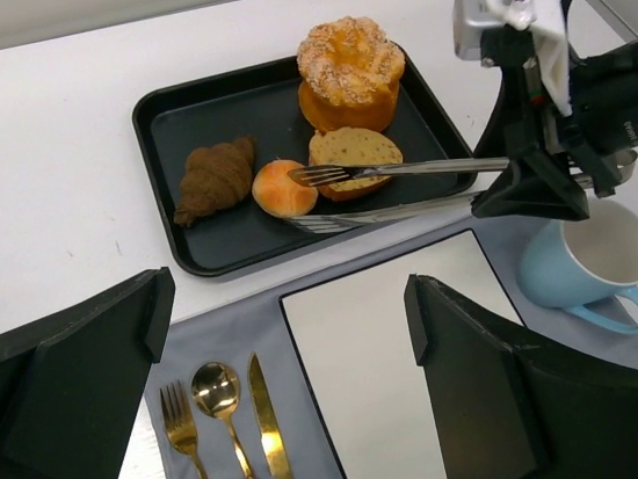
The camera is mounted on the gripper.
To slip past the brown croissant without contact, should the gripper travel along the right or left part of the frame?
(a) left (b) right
(b)
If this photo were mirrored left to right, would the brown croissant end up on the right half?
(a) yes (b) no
(a)
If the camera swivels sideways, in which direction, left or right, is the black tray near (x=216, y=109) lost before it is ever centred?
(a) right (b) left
(a)
